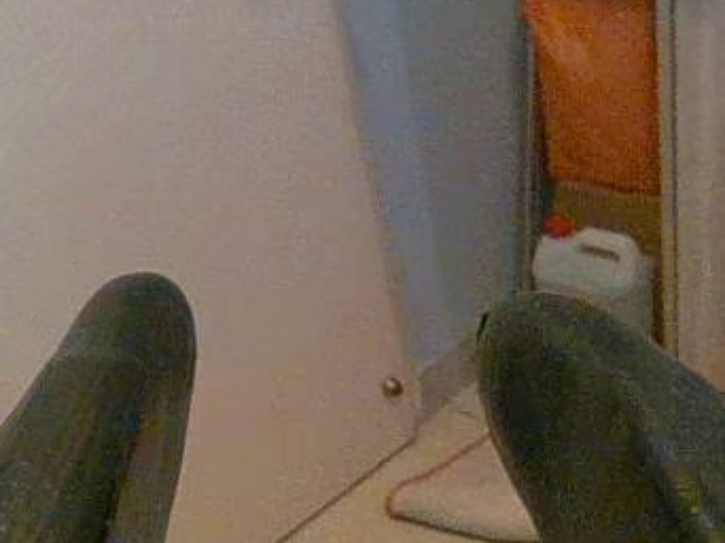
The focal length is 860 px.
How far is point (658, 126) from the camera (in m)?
1.052
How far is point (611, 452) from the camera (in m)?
0.073
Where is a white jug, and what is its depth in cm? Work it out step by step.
Pixel: (594, 278)
Endpoints: (539, 244), (652, 293)
Apparent span = √((652 - 539)² + (293 - 244)²) = 123 px
Physical span ≈ 17.2 cm
Distance = focal length · physical span / apparent span = 860 · 17.2 / 123 = 120.3 cm
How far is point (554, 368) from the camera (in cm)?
8.4
